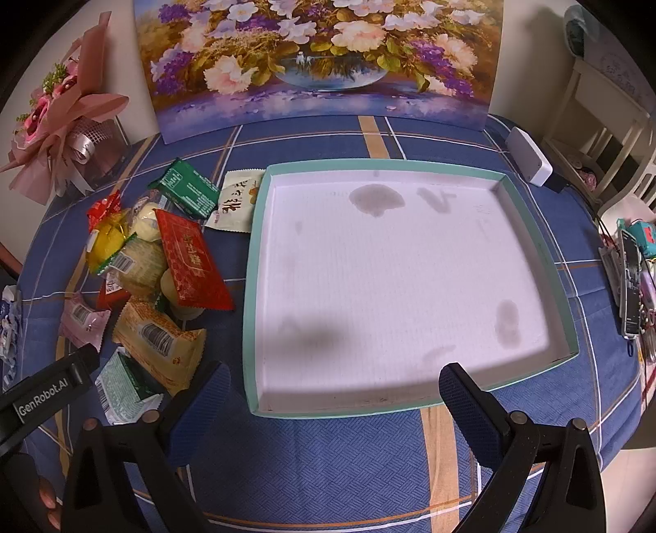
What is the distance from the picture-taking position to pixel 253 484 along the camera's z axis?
141 millimetres

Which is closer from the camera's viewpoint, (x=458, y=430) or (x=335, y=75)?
(x=458, y=430)

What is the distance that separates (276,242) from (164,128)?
357mm

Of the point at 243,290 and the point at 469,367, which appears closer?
the point at 469,367

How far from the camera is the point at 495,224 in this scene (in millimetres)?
239

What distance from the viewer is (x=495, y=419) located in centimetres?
6.1

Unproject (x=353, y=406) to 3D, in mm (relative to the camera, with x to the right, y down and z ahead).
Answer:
(16, 86, 168)

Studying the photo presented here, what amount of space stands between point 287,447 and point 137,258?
200mm

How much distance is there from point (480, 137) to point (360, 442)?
47.5 centimetres

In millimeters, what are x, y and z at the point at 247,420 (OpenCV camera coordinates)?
(-63, 101, 164)

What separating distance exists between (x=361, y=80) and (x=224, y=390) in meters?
0.418

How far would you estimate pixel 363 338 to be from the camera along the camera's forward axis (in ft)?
0.621

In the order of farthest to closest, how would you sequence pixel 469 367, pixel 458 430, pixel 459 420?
pixel 469 367 → pixel 458 430 → pixel 459 420

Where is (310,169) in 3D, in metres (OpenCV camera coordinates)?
(-0.022, -0.124, 0.243)

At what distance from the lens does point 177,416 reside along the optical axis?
0.061 m

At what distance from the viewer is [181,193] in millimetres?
214

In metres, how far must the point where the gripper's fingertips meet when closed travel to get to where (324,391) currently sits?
0.059

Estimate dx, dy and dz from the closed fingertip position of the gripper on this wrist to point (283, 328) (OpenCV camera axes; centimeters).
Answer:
(-3.9, -0.4, 6.4)

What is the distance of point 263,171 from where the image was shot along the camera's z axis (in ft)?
0.843

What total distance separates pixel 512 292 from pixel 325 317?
18.4 cm

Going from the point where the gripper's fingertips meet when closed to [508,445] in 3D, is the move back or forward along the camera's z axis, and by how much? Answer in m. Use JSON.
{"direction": "back", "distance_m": 0.079}

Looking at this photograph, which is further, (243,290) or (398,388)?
(243,290)

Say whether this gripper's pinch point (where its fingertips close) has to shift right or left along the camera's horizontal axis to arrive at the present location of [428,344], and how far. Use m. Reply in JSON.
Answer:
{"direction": "right", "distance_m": 0.075}

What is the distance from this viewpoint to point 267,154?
0.963ft

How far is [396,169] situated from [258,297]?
0.638 ft

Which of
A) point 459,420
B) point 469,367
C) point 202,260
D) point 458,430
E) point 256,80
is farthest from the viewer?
point 256,80

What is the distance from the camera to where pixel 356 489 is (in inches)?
5.54
